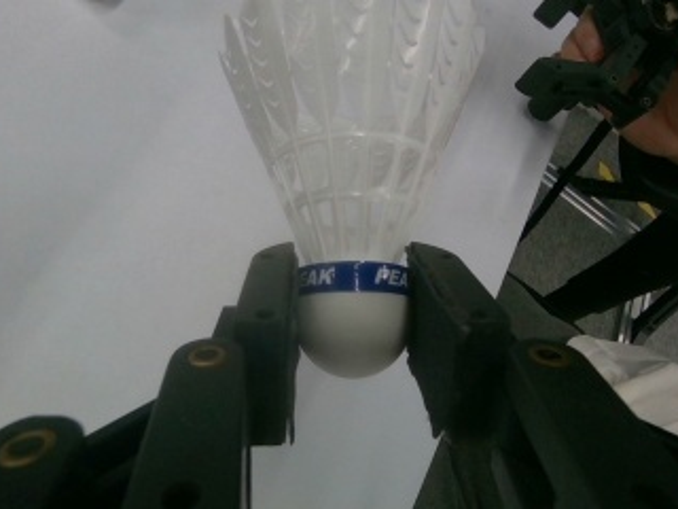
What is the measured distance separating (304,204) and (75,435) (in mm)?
56

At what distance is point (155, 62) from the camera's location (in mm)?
276

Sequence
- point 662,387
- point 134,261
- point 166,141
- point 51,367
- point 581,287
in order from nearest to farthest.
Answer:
point 51,367, point 134,261, point 166,141, point 662,387, point 581,287

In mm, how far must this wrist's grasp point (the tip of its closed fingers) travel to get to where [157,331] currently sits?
154

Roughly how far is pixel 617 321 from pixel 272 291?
155.4cm

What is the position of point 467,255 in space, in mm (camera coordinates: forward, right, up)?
(326, 88, -1)

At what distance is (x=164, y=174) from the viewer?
0.26 m

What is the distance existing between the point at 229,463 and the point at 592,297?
2.182 ft

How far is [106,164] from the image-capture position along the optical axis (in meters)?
0.25

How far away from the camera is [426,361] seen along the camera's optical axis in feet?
0.29

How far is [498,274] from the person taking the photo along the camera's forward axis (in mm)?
332

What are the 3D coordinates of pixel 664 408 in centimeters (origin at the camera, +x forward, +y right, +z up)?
(39.7, 26.8, -12.7)

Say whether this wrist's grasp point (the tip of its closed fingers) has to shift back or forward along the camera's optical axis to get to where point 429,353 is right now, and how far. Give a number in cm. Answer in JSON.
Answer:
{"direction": "back", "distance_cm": 2.8}

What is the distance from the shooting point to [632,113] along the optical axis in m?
0.28

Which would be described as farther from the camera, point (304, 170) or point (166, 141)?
point (166, 141)

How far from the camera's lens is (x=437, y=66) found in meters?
0.09

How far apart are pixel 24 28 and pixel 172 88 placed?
86mm

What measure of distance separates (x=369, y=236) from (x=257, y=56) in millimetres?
41

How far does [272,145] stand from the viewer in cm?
9.1

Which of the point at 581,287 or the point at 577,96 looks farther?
the point at 581,287

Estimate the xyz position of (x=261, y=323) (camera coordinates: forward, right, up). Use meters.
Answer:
(0.074, -0.013, -0.011)

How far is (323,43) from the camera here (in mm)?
85

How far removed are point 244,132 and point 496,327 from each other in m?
0.24

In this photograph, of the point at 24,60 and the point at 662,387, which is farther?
the point at 662,387

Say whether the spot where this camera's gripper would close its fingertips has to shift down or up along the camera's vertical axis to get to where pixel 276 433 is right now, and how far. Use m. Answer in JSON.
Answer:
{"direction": "down", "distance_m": 0.023}

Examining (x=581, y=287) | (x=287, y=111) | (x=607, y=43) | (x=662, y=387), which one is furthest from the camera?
(x=581, y=287)

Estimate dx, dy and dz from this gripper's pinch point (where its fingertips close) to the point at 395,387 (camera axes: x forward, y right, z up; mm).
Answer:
(160, 31, -71)
